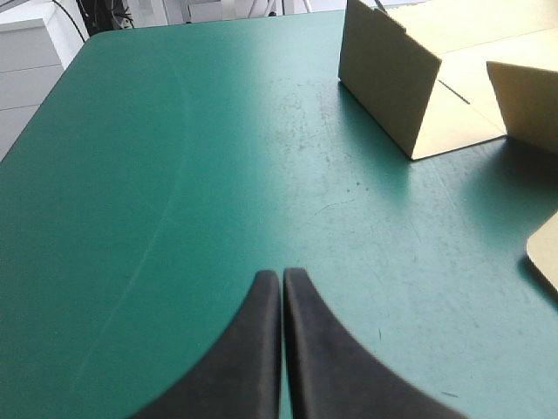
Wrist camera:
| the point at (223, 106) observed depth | 52.1 cm |
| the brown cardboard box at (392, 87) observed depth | 41.8 cm |
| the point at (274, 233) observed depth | 36.2 cm |
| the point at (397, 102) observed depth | 41.8 cm |
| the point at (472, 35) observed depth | 61.1 cm |
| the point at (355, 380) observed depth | 6.7 cm |
